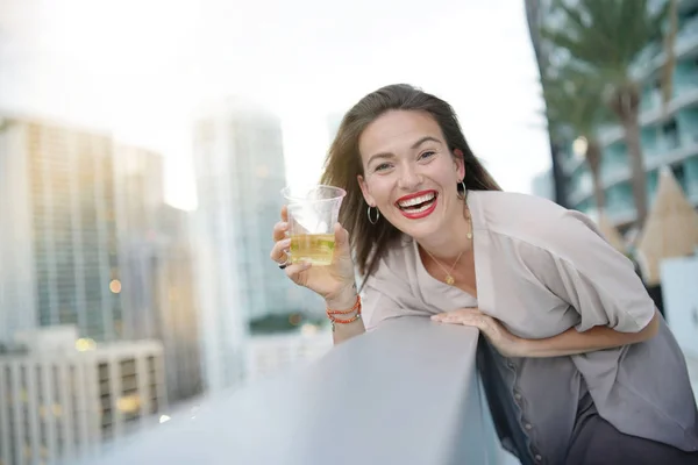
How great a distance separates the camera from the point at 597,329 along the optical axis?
1201mm

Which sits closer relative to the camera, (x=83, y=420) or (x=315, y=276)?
(x=315, y=276)

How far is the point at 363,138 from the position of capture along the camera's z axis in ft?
4.71

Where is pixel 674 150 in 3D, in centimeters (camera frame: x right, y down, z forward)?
(1074, -271, 2078)

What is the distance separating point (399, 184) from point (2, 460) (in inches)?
2288

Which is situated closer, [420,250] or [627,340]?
[627,340]

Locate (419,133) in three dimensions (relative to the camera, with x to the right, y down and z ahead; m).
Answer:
(0.15, -0.22, 1.36)

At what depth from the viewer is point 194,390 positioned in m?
54.2

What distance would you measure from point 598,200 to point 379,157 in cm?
1218

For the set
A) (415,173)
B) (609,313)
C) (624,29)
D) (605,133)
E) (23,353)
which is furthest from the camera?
(23,353)

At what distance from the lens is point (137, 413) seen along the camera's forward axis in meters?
48.7

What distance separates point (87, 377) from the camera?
42656 mm

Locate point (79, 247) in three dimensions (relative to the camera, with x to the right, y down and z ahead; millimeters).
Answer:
(-18581, 1003, 43406)

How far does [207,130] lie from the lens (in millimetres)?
47500

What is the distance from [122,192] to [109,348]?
11817 mm

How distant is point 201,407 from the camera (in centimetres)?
50

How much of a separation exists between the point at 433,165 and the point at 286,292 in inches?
1822

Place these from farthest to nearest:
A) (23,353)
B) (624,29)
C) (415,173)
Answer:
(23,353), (624,29), (415,173)

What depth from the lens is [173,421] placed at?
0.43 m

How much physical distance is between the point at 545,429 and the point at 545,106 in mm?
12879

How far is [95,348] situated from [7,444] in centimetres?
1028

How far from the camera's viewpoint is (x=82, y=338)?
45438 millimetres
